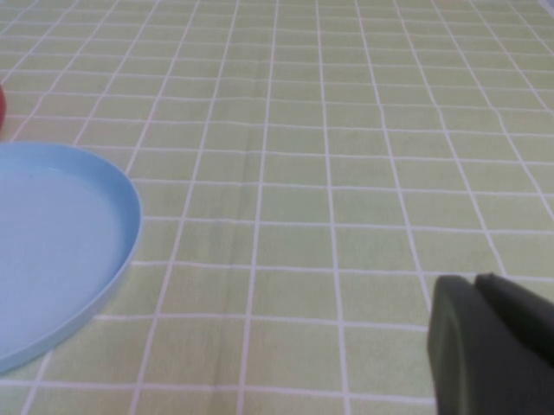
What's the z-distance of point (350, 152) from the camera in cm? A rough figure will do. Just the number. -> 42
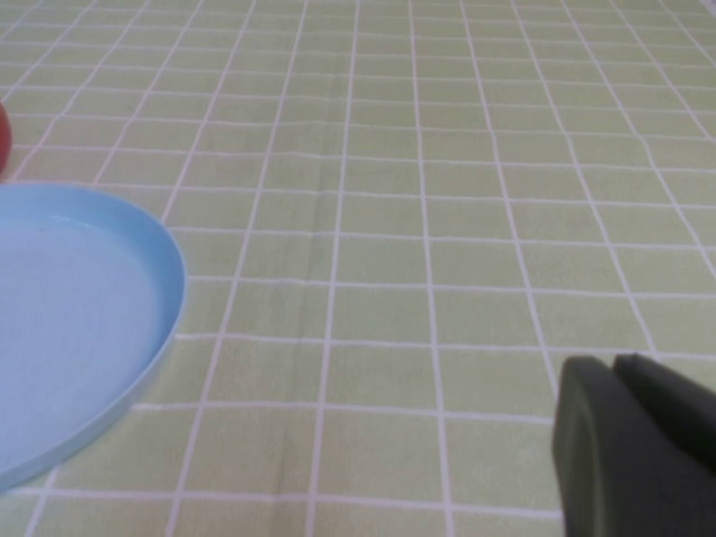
What's the z-distance of point (285, 180) from the camera in cm? A rough figure will do. Just the number. -> 42
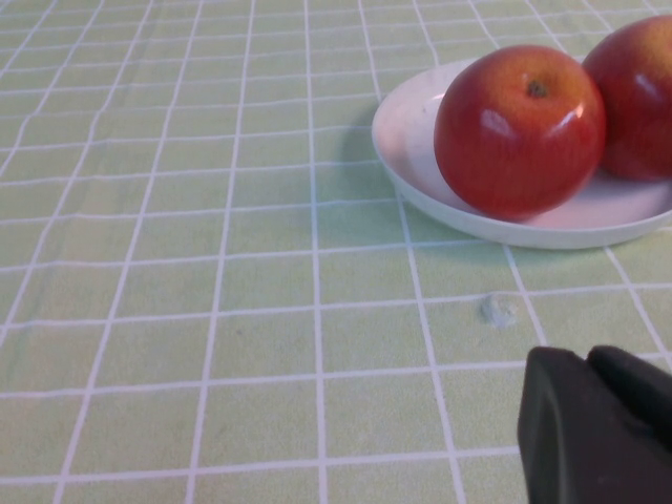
What's the z-distance of point (189, 153) from the camera in cm? A rough figure will do. Just the number. -> 40
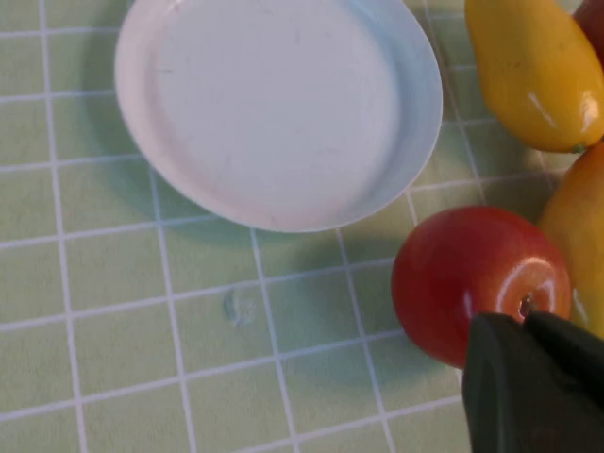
What's the z-distance of point (576, 249) from the camera in cm? A rough figure will do. Just the number. -> 29
